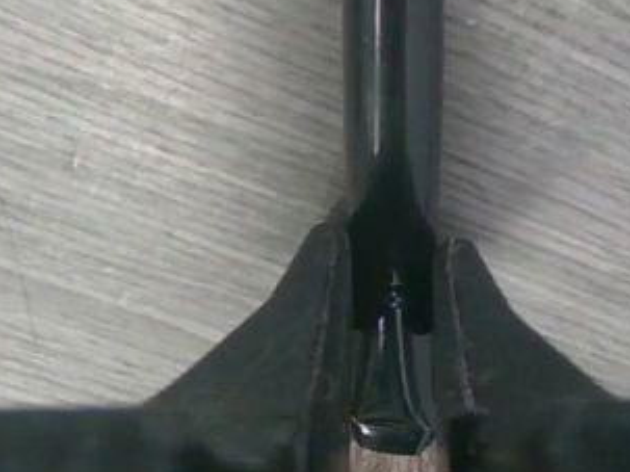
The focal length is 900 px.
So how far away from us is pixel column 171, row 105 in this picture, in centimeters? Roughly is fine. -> The depth is 14 cm.
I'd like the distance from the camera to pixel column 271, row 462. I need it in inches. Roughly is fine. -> Pixel column 271, row 462 sits about 2 in away.
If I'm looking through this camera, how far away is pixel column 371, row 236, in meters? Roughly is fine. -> It's about 0.13 m away.
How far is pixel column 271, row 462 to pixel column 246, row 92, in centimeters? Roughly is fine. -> Roughly 9 cm.
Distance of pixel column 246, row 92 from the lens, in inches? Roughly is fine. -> Approximately 5 in.
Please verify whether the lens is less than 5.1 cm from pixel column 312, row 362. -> no
